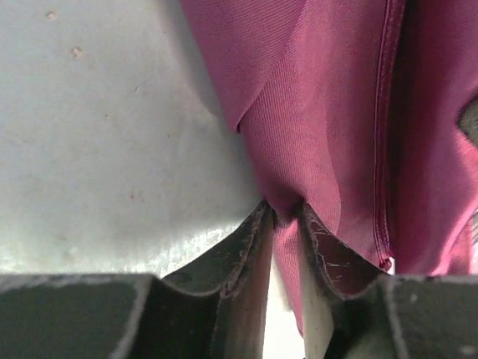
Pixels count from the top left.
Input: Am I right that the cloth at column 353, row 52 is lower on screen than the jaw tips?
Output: No.
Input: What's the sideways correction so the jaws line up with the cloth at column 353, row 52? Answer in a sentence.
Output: Relative to the jaws, the side-to-side position of the cloth at column 353, row 52 is 27 millimetres right.
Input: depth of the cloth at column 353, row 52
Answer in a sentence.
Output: The camera's distance to the cloth at column 353, row 52 comes out to 129 millimetres.
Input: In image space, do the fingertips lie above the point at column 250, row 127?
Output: No.
